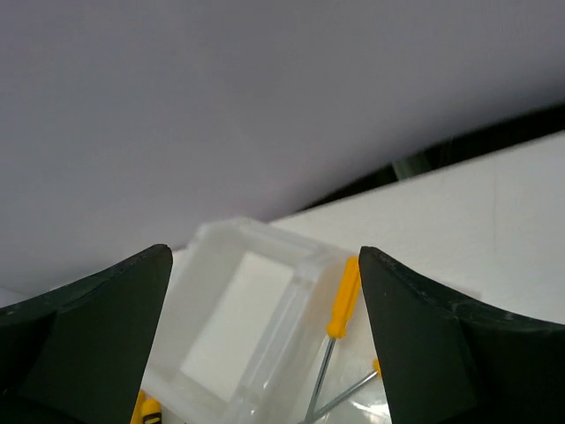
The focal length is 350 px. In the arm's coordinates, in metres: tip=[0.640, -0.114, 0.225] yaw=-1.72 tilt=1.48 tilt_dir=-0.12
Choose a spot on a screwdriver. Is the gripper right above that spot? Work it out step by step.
Screwdriver: pixel (350, 286)
Spot straight below the gripper: (340, 352)
Offset right in the image ≈ 0.018 m
Offset up in the image ≈ 0.046 m
Image right, in the arm's axes = (cos(yaw), sin(yaw)) = (cos(-1.72), sin(-1.72)) = (-0.149, -0.989)
Image up, in the arm's axes = (-sin(yaw), cos(yaw)) = (0.989, -0.149)
Move = offset right * image right + offset up * image up = 0.018 * (-0.149, -0.989) + 0.046 * (0.989, -0.149) = (0.043, -0.025) m
Goal = tip + move = (0.640, -0.114) + (0.043, -0.025) = (0.683, -0.139) m
Distance to move = sqrt(0.043^2 + (-0.025)^2) = 0.050 m
Lined up (within 0.02 m)? 0.050 >= 0.02, so no
